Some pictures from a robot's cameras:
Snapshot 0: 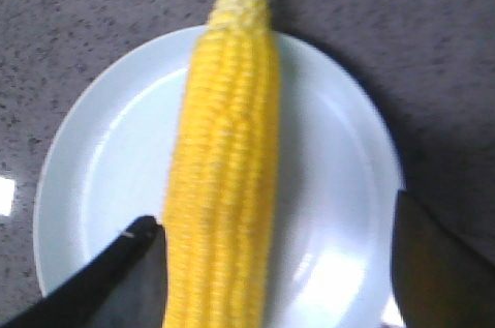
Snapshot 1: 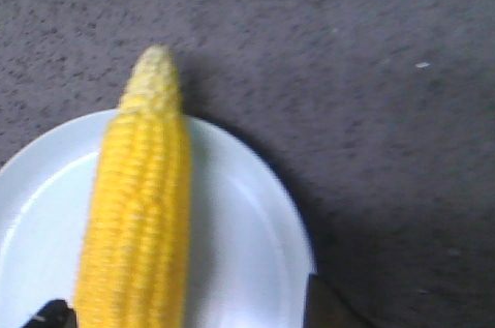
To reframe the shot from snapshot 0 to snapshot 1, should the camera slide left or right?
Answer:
right
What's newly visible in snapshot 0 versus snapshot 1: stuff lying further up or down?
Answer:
down
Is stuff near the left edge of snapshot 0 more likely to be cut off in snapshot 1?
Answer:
yes
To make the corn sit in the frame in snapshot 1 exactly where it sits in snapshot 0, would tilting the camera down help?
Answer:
yes
